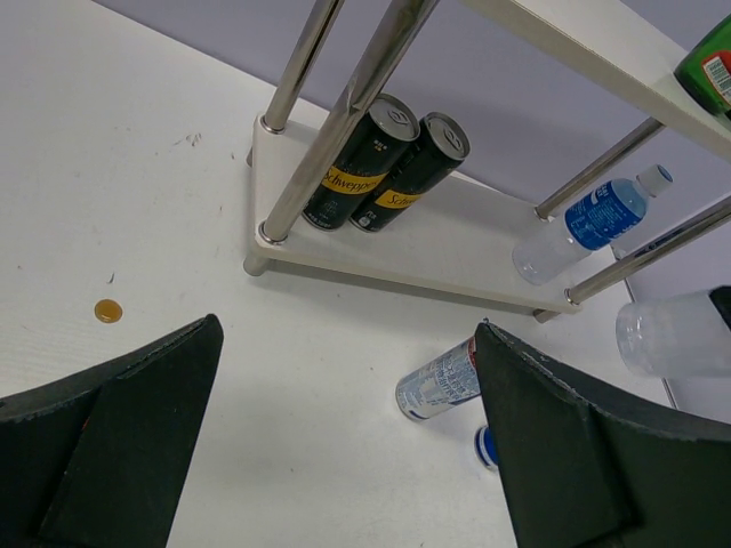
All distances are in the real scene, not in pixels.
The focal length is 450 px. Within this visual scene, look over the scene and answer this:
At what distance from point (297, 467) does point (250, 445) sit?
4.8cm

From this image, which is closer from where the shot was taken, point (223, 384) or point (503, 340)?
point (503, 340)

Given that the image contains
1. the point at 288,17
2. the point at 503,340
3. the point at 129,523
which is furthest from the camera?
the point at 288,17

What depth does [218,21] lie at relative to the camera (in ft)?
1.960

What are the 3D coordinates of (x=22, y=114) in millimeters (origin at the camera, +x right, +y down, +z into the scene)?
(-345, -164, 447)

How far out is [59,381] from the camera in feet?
0.298

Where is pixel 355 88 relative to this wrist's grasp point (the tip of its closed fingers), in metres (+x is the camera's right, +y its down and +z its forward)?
(0.000, -0.155, 0.176)

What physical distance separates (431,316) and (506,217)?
0.217 m

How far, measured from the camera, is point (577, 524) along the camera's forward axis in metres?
0.078

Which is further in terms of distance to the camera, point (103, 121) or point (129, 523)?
point (103, 121)

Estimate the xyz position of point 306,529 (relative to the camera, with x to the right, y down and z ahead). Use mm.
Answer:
(-50, 220, 388)

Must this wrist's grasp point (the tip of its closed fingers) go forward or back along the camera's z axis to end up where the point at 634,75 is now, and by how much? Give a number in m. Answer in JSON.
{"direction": "forward", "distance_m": 0.165}

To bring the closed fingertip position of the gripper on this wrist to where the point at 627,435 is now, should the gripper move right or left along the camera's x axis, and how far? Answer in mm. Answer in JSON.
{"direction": "right", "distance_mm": 44}

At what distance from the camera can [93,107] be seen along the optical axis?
492 mm

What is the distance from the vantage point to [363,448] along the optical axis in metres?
0.451

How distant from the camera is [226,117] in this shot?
0.586 m

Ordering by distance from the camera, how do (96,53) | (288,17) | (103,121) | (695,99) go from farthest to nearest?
(288,17) → (96,53) → (103,121) → (695,99)

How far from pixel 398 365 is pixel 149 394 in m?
0.439

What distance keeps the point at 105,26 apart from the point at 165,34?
7.5 cm

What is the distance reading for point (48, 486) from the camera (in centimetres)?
6.9

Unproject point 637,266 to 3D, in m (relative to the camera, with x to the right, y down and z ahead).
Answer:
(0.360, -0.014, 0.583)

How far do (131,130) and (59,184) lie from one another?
0.109 meters

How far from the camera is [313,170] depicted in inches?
14.71

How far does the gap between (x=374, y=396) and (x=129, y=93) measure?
1.495 ft

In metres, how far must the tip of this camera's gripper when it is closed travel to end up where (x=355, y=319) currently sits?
0.379

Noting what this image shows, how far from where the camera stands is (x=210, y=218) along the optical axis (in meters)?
0.497
